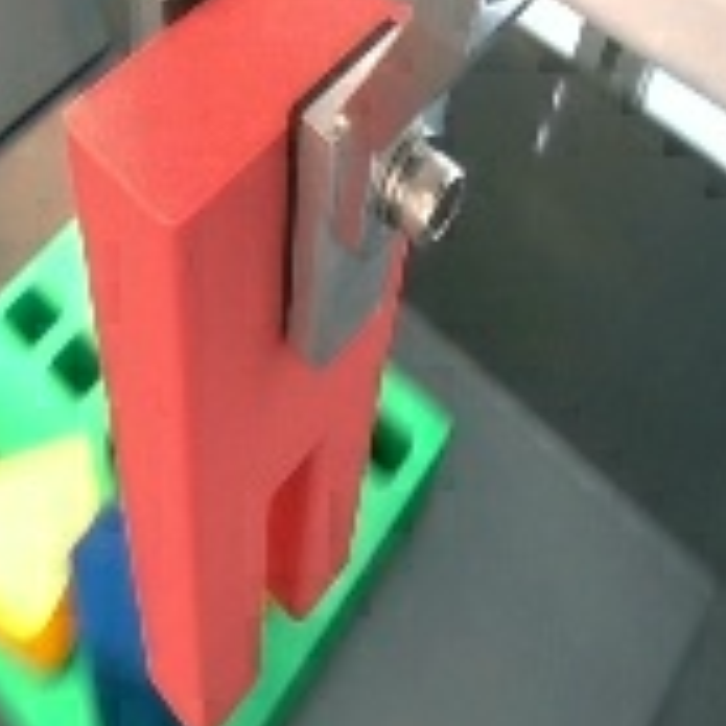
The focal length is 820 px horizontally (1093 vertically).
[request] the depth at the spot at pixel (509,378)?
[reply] 515 mm.
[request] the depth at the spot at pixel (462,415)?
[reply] 507 mm.
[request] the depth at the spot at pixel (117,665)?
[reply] 263 mm.
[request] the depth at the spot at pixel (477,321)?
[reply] 513 mm.
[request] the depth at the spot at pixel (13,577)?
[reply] 315 mm.
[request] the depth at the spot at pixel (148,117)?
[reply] 118 mm.
